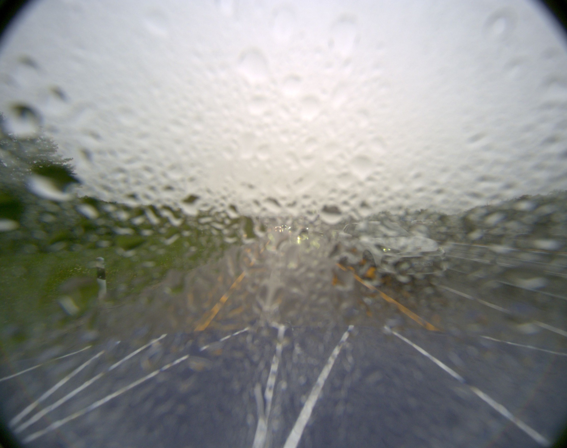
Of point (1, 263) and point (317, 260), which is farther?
point (1, 263)

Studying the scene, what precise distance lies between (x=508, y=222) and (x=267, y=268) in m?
52.4

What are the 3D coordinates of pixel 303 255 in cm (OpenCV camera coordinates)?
(104, 157, 1074)

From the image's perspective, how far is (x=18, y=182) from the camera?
13980 mm

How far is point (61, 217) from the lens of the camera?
14965 millimetres

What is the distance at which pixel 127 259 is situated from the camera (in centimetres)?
1090

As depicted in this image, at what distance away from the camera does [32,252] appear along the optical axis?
13.3 metres

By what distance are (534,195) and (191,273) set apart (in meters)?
55.6

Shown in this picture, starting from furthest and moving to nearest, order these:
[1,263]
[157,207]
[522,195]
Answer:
1. [157,207]
2. [522,195]
3. [1,263]

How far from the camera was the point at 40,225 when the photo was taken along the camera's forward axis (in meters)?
13.7

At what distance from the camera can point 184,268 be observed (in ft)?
26.7

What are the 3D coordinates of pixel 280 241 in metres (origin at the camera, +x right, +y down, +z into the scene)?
(-0.41, 1.50, 19.61)

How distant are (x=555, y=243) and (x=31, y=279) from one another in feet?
71.2

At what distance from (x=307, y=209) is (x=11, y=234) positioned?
48.6m

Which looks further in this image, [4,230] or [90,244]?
[90,244]

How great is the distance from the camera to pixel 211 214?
60.8m

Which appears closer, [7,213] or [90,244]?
[7,213]

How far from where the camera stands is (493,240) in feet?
40.3

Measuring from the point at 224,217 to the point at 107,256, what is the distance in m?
53.1

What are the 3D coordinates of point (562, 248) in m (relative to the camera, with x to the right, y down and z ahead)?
(13.27, 1.07, 9.52)

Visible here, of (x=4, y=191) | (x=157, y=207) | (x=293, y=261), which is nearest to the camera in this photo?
(x=293, y=261)

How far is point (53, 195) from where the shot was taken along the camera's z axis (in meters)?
15.8

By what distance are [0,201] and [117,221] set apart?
6.11m
